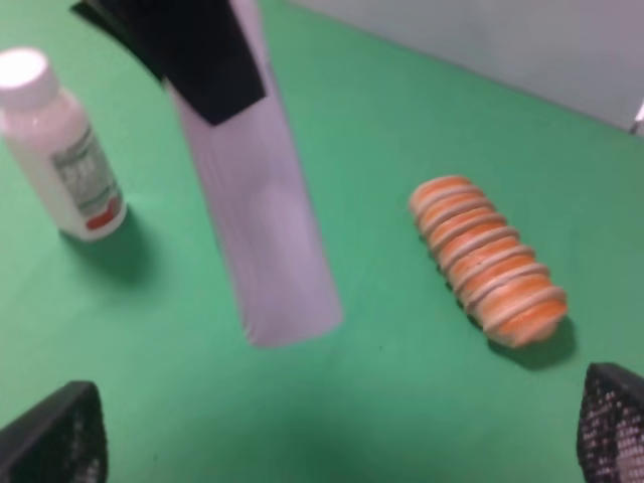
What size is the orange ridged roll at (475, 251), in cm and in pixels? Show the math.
Actual span ≈ 13.9 cm
Opposite edges: (421, 185), (546, 337)
Span in the image = √((546 - 421)² + (337 - 185)²) = 197 px
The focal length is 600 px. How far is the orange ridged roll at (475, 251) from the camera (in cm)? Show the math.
Distance from the camera = focal length × actual span / span in the image = 600 × 13.9 / 197 = 42.3 cm
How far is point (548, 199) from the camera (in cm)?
49.7
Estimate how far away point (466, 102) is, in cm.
56.9
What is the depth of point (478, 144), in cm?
53.5
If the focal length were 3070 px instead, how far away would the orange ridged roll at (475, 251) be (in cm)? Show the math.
Distance from the camera = focal length × actual span / span in the image = 3070 × 13.9 / 197 = 216.6 cm
